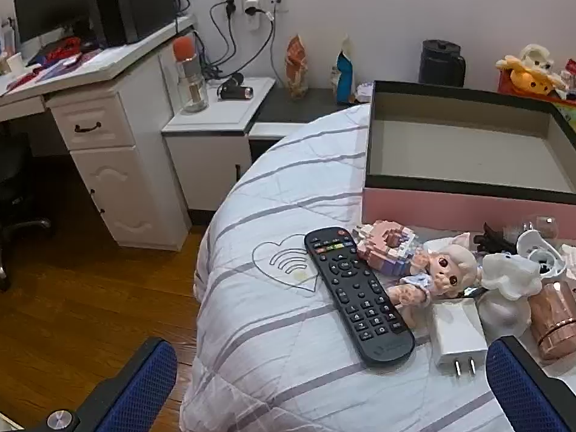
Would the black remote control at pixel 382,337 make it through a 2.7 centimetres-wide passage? no
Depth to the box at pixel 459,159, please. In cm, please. 44.8 centimetres
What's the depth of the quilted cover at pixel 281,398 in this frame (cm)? 25.7 centimetres
